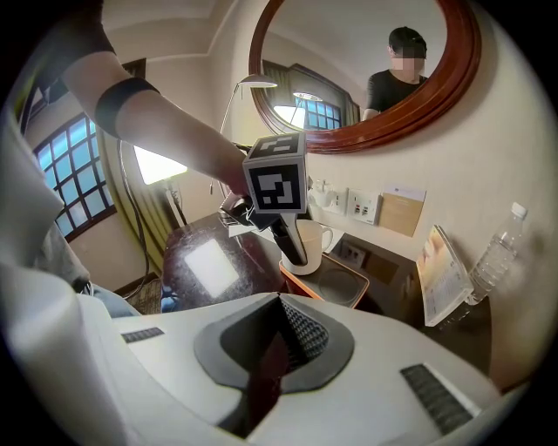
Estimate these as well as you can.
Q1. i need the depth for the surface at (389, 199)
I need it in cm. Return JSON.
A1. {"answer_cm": 27.0}

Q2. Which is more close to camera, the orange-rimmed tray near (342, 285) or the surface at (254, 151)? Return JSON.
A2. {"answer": "surface at (254, 151)"}

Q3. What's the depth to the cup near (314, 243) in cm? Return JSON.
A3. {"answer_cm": 22.3}

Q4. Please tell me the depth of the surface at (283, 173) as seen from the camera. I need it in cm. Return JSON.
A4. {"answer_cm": 12.5}

